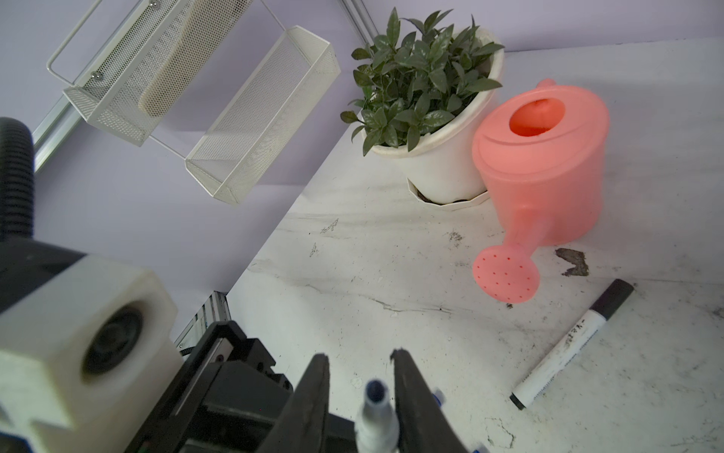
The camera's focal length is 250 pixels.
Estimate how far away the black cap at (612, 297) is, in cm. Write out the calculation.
Physical size ≈ 3.3 cm
Edges: (599, 313), (626, 282)
Size in the image = √((626 − 599)² + (313 − 282)²) = 41 px
Distance = focal length × physical size / size in the image = 250 × 3.3 / 41 = 20.1 cm
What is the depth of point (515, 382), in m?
0.24
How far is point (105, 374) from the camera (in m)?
0.07
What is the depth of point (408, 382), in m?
0.07
